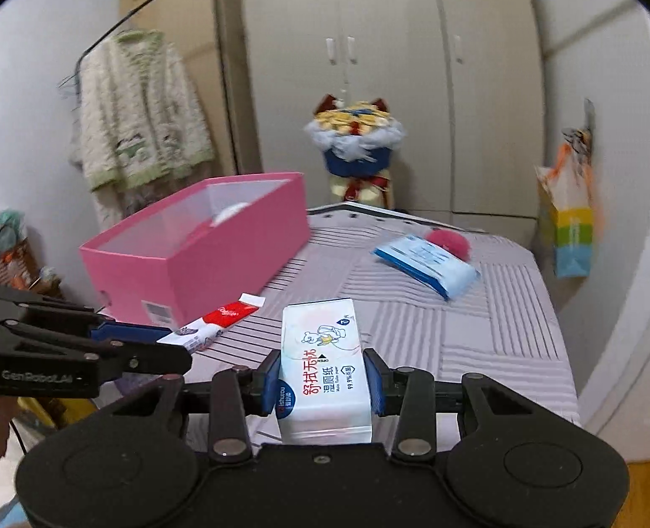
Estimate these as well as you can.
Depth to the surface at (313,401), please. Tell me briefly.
I'd estimate 11.3cm.
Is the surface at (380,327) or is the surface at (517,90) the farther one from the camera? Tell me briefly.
The surface at (517,90) is farther.
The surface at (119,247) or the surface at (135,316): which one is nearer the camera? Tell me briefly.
The surface at (135,316), I think.
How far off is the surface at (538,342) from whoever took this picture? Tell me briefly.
Depth: 26.5cm.
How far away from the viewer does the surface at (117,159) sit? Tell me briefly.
That's 89.8cm.
